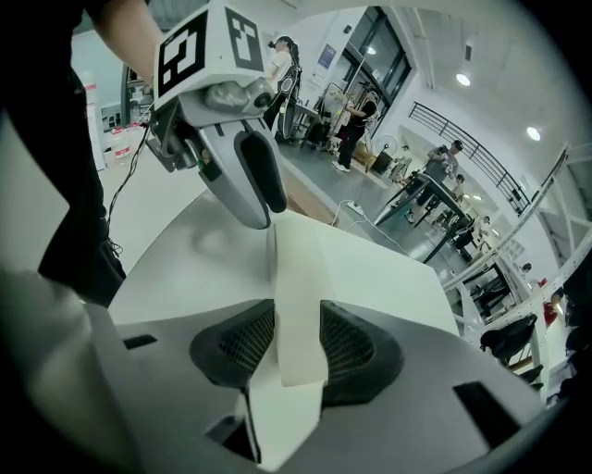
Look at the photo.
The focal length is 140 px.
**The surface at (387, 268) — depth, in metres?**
0.246 metres

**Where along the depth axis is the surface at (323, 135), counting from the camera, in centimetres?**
290.8 centimetres

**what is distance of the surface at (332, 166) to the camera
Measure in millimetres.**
2566 millimetres

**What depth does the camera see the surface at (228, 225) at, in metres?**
0.179 metres

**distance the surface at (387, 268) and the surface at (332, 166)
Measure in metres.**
2.761 metres

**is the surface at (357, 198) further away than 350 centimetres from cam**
no

